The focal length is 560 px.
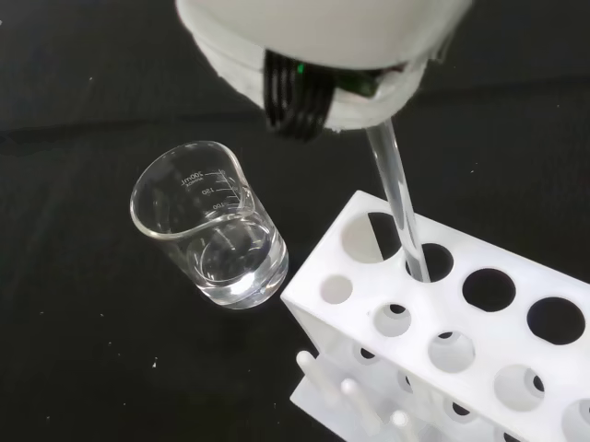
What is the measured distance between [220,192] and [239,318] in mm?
85

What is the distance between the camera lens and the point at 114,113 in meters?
0.533

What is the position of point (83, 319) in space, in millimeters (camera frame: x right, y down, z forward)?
(-156, 71, 413)

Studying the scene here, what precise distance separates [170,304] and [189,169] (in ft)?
0.346

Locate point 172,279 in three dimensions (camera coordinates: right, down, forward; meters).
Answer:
(-0.091, 0.042, 0.409)

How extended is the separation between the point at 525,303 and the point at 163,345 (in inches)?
9.46

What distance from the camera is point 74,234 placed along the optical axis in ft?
1.516

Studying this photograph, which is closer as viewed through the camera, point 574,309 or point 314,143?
point 574,309

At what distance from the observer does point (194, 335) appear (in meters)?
0.378

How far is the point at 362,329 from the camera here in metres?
0.253

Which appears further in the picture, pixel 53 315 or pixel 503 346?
pixel 53 315

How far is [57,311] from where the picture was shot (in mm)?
423

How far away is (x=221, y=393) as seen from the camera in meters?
0.350

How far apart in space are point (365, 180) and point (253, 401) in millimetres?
172

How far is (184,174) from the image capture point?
0.350 metres

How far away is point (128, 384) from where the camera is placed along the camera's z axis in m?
0.373

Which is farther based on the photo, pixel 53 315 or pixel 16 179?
pixel 16 179
